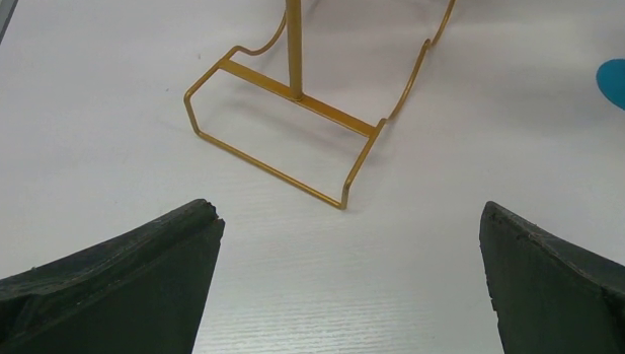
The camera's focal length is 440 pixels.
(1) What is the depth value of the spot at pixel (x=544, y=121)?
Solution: 404 mm.
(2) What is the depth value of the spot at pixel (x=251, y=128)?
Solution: 411 mm.
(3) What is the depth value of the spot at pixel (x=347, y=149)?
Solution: 396 mm.
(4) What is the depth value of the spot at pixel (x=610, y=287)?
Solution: 71 mm.
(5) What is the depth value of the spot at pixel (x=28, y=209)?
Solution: 379 mm.
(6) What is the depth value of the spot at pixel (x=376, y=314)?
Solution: 328 mm.
